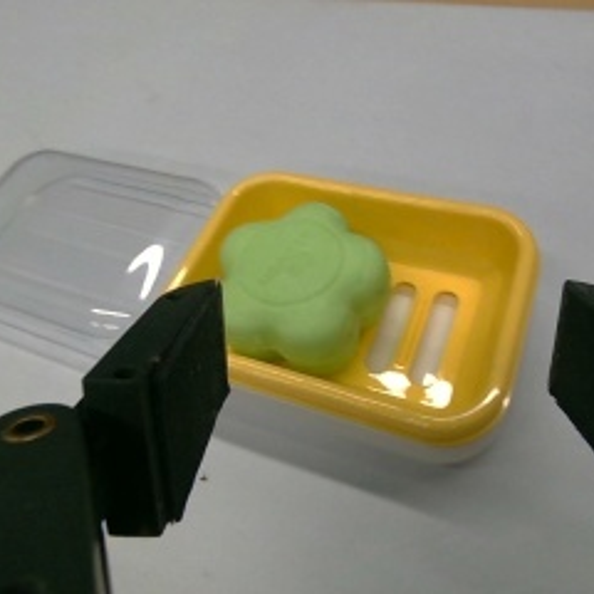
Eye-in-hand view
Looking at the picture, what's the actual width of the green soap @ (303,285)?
62 mm.

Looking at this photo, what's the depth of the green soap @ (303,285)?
184 mm.

